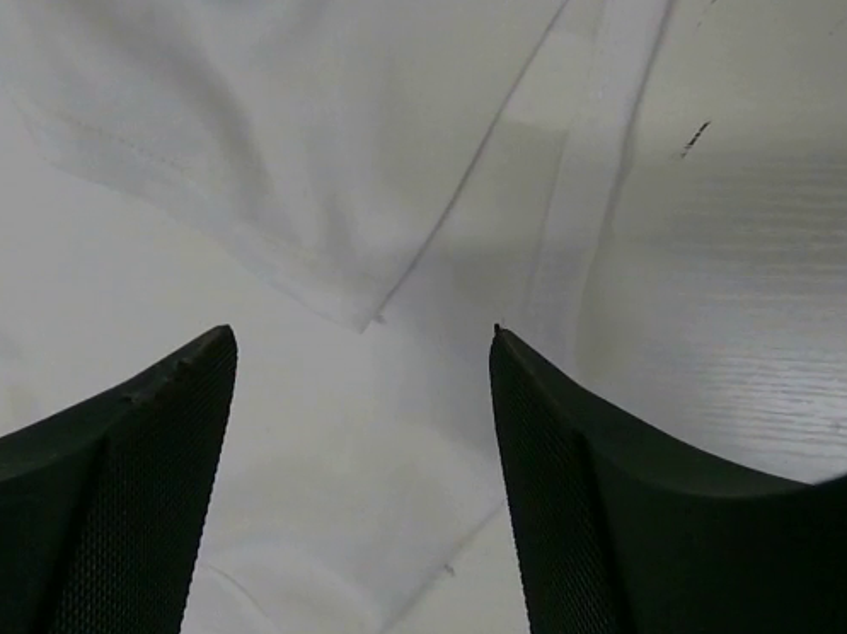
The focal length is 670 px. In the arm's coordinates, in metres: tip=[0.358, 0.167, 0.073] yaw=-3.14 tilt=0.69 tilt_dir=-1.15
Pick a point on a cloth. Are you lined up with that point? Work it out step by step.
Cloth: pixel (2, 287)
Where the gripper would land, going straight down: (430, 276)
Error right in the image ≈ -0.168 m
Error up in the image ≈ -0.019 m
Image right, in the arm's axes = (cos(yaw), sin(yaw)) = (cos(-3.14), sin(-3.14)) = (-1.000, -0.002)
Image up, in the arm's axes = (-sin(yaw), cos(yaw)) = (0.002, -1.000)
Move = error right × image right + error up × image up = -0.168 × (-1.000, -0.002) + (-0.019) × (0.002, -1.000) = (0.168, 0.019) m
New position = tip + move = (0.358, 0.167) + (0.168, 0.019) = (0.526, 0.186) m
Length of the move = √(0.168² + 0.019²) = 0.169 m
Lined up (within 0.02 m)? 0.169 ≥ 0.02, so no
